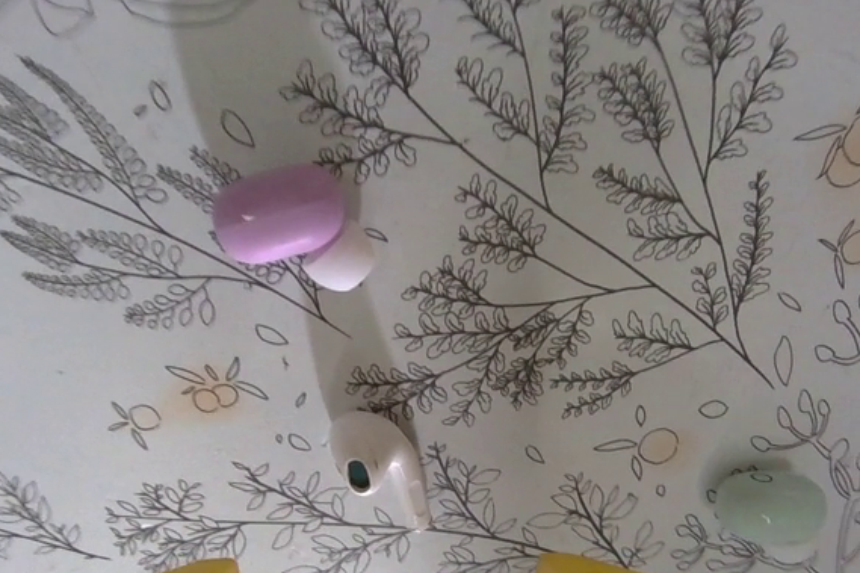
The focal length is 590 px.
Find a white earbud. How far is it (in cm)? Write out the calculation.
Location: (375, 458)
Edges: (353, 491), (417, 451)
Size in pixels = √((417 - 353)² + (491 - 451)²) = 75 px
True size ≈ 1.6 cm
Depth = focal length × true size / size in pixels = 590 × 1.6 / 75 = 12.6 cm
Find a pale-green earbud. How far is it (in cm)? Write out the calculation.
Location: (771, 507)
Edges: (770, 470), (770, 546)
Size in pixels = 546 - 470 = 76 px
True size ≈ 1.6 cm
Depth = focal length × true size / size in pixels = 590 × 1.6 / 76 = 12.4 cm
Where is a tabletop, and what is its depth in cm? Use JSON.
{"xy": [77, 377], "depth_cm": 11.3}
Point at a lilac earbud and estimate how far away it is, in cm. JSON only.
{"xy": [280, 213], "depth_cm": 9.2}
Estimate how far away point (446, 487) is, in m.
0.128
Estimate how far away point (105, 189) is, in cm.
10.1
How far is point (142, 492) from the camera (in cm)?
12.3
